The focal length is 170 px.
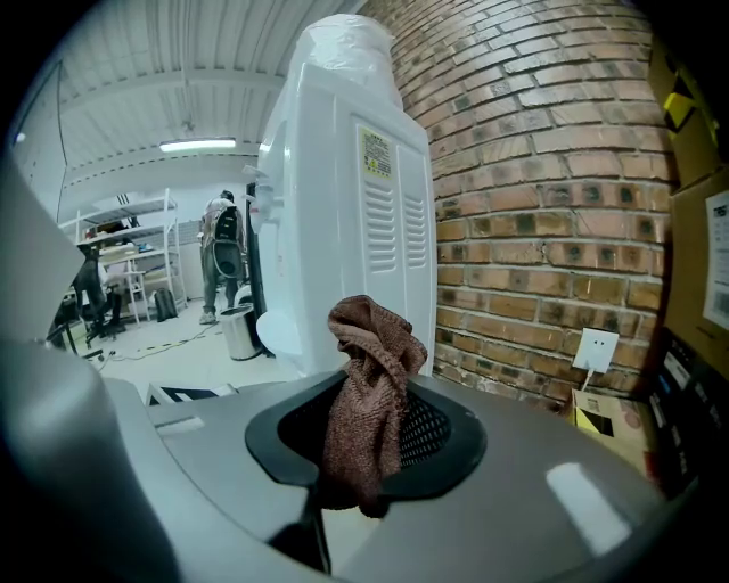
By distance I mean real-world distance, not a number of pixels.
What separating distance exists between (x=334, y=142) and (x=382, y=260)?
15.9cm

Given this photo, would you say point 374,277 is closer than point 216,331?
Yes

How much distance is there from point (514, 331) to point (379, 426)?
423mm

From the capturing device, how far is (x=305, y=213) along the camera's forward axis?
0.157 meters

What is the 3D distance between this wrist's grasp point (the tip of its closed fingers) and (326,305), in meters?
0.089

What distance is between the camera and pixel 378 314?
0.341ft

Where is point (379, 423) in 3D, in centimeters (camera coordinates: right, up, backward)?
(0.7, -7.5, -7.9)

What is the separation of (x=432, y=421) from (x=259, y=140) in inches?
165.27

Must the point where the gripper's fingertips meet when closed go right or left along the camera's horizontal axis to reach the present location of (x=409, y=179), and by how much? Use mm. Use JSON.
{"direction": "right", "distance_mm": 78}

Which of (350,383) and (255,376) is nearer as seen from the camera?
(350,383)

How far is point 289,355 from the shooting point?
20.1cm

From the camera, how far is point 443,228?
1.438ft

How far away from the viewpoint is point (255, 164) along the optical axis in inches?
110.15

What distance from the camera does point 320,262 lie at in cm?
17.3

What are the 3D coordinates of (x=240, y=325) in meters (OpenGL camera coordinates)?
(-0.769, -0.241, -0.901)

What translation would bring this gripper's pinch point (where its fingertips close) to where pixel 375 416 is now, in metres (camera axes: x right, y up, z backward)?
(0.012, -0.017, 0.027)

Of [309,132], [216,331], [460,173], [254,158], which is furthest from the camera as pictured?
[254,158]

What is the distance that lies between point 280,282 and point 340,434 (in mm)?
335

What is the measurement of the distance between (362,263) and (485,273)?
33.5 cm

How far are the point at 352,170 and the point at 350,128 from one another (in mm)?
63

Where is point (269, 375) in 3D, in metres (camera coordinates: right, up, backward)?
(-0.516, -0.475, -0.781)

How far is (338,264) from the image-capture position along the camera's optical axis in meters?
0.187

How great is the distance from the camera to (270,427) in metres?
0.046

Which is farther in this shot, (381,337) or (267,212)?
(267,212)

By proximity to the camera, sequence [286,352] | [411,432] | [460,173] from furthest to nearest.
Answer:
[460,173]
[286,352]
[411,432]

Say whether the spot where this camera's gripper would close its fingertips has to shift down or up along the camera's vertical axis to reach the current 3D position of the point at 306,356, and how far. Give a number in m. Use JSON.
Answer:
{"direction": "down", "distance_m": 0.027}

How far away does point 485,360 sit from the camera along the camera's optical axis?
0.386 m
